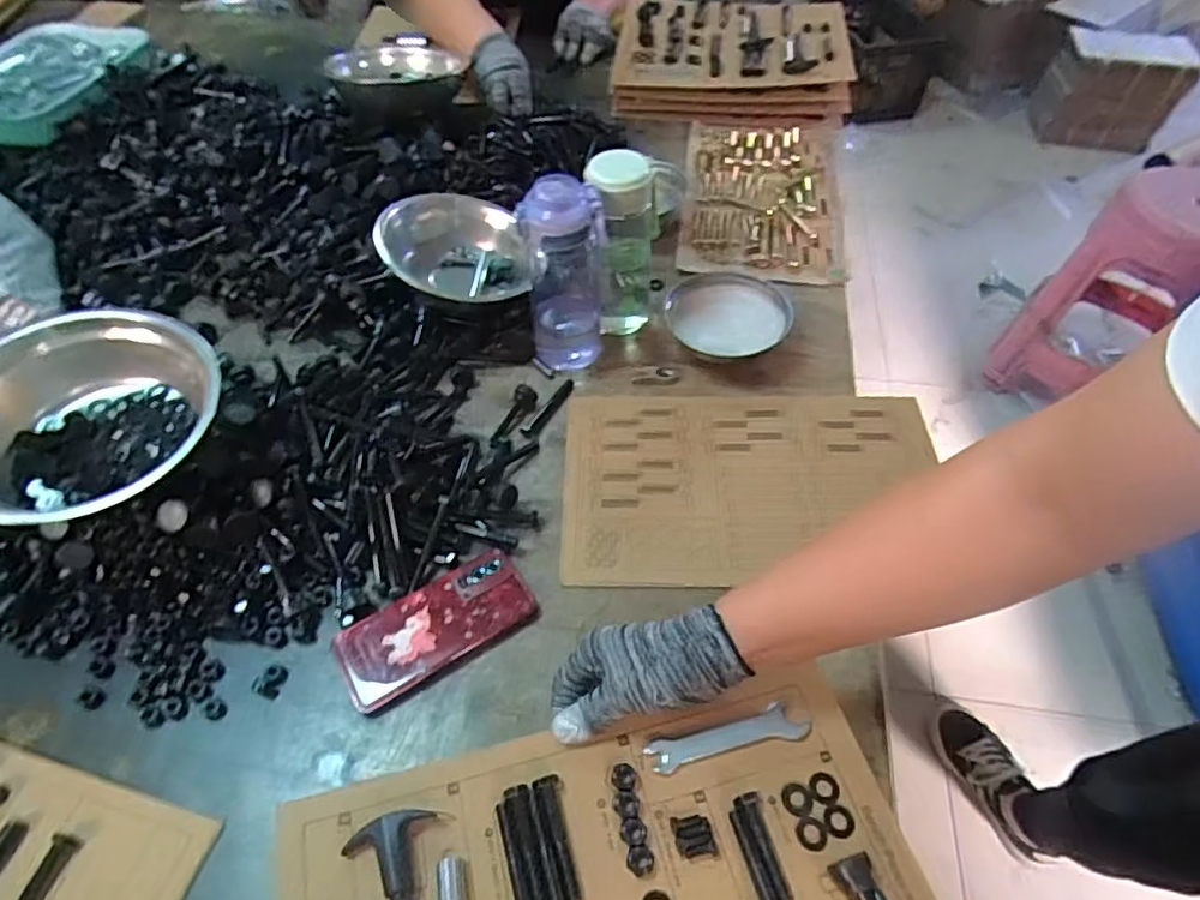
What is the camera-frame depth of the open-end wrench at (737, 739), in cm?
47.6
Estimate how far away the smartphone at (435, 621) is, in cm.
59.5
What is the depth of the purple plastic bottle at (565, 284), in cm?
73.0
